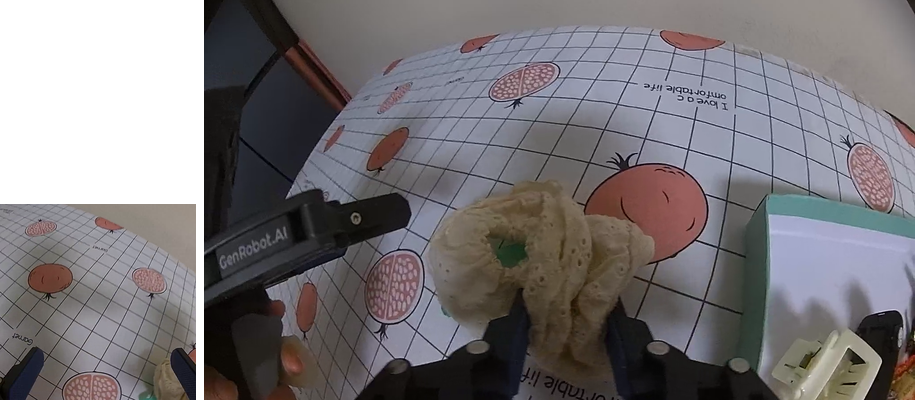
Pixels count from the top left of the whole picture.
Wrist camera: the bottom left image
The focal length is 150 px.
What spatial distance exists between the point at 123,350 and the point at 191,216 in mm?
336

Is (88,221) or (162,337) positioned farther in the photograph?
(88,221)

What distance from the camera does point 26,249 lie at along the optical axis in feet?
0.828

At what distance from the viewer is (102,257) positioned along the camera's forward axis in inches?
10.75

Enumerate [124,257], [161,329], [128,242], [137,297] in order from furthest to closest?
1. [128,242]
2. [124,257]
3. [137,297]
4. [161,329]

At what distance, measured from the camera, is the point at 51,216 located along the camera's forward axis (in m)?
0.318

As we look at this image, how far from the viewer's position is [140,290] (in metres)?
0.252

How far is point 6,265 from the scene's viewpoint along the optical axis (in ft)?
0.745

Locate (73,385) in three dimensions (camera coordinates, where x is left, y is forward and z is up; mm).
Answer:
(31, 162, -101)

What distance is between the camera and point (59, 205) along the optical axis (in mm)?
350

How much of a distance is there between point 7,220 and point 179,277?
0.437 metres

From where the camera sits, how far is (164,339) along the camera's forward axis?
21.4 centimetres

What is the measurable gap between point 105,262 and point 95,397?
0.221 metres

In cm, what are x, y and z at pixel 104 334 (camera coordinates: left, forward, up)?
(-0.8, 20.2, -4.4)

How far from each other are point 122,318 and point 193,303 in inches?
6.63

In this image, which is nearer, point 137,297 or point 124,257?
point 137,297

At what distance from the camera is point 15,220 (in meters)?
0.295

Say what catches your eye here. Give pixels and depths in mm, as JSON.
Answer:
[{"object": "gridded pomegranate-print cloth", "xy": [97, 294], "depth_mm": 231}]
